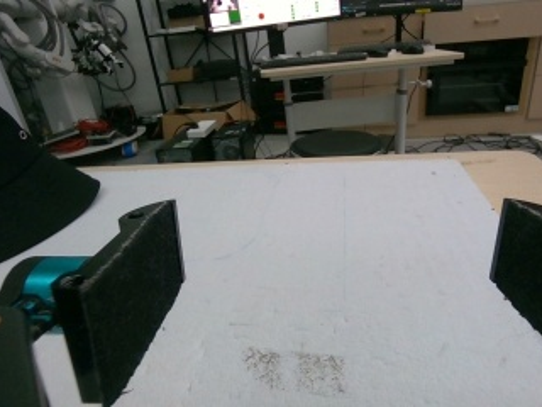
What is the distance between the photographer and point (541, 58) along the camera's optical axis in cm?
222.0

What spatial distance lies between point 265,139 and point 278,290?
112.65 inches

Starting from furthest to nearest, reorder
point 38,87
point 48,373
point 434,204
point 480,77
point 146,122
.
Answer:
point 146,122
point 38,87
point 480,77
point 434,204
point 48,373

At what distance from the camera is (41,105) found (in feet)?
9.65

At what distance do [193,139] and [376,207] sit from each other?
1548 mm

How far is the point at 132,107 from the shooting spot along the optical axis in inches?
132.75

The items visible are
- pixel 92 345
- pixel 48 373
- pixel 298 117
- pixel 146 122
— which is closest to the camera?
pixel 92 345

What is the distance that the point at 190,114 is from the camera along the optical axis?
9.165 ft

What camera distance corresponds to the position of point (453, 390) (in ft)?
0.52

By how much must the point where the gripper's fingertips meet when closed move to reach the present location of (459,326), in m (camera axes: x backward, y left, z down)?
(-0.078, -0.084, 0.060)

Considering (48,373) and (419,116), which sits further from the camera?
(419,116)

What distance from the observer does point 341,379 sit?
6.77 inches

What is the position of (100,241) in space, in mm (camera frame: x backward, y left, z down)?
(-325, 144, 33)

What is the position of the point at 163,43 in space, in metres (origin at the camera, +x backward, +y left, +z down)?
(-3.404, 0.968, -1.453)

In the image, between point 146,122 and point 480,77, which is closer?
point 480,77

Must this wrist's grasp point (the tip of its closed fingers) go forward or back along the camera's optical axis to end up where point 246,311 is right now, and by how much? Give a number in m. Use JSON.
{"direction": "forward", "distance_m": 0.111}

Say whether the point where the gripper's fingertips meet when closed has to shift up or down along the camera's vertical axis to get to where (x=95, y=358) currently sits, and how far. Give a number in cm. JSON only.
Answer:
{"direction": "down", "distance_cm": 2.0}

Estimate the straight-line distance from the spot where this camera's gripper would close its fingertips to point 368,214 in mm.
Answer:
211

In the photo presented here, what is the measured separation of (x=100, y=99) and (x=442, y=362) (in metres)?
3.82

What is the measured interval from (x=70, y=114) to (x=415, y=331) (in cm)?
331.8

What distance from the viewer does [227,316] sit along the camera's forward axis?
0.22 metres

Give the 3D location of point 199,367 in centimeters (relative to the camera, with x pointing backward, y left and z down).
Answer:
(-19.1, 3.6, 8.4)

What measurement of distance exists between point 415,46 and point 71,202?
1.62 m

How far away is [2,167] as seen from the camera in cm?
36.5

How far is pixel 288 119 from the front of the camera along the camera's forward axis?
76.58 inches

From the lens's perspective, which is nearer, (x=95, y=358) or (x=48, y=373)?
(x=95, y=358)

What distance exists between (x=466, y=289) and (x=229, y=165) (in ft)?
1.06
